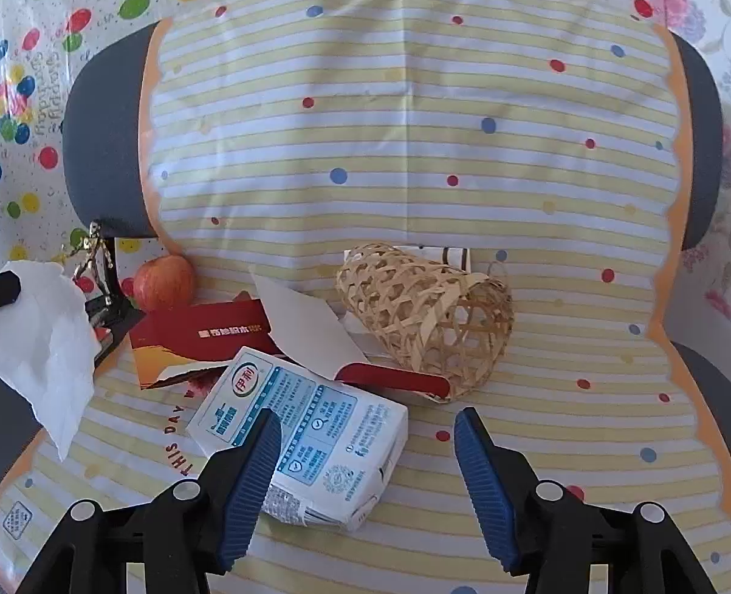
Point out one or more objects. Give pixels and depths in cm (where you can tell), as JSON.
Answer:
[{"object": "blue-and-white milk carton", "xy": [314, 427], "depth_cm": 18.4}, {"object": "tissue", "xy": [41, 348]}, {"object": "striped cloth", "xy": [423, 153], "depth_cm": 29.8}, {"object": "wicker basket", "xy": [429, 317], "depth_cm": 21.7}, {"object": "torn red box", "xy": [205, 330], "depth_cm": 26.5}]

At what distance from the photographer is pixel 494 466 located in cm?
8.3

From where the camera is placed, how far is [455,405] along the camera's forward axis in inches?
10.10

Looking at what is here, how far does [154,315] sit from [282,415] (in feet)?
0.50

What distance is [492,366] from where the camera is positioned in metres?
0.27

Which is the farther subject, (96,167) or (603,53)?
(96,167)

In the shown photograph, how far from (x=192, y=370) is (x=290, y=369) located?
0.08 meters

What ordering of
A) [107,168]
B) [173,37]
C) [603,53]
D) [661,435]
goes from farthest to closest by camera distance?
[107,168] > [173,37] > [603,53] > [661,435]

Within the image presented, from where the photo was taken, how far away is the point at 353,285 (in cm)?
29.5

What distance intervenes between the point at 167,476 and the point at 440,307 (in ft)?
0.67

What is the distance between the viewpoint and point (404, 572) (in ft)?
0.50

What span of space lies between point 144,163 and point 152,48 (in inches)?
5.69

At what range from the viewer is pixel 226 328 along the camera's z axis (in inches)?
10.81

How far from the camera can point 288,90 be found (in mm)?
286

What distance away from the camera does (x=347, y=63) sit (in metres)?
0.28

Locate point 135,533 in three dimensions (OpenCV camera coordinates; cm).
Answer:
(-5.2, 5.2, 6.0)

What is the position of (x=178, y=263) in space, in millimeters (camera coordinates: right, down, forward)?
(-208, -40, 380)

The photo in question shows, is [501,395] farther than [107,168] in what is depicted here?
No
